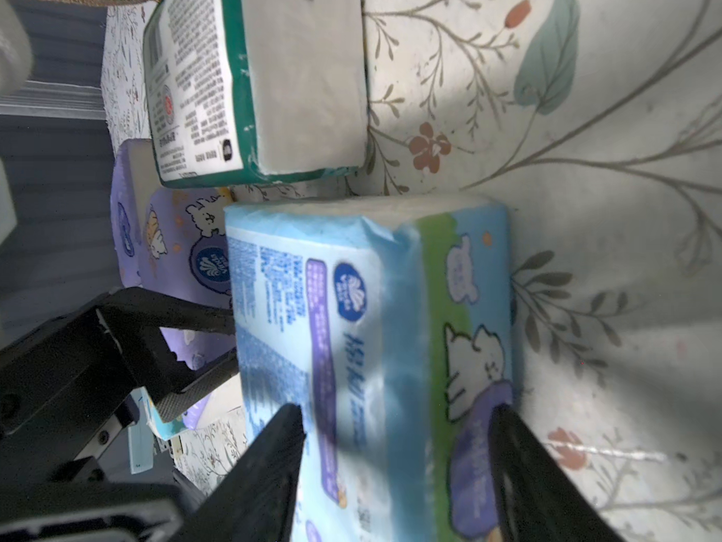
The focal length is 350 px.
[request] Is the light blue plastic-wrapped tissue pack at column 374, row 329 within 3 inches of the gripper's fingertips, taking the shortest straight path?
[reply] yes
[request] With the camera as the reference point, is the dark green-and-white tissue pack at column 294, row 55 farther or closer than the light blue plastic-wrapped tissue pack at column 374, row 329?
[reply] farther
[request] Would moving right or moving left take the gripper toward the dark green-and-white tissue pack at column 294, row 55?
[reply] left
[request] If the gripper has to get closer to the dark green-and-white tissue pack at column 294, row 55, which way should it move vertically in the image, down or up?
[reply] up
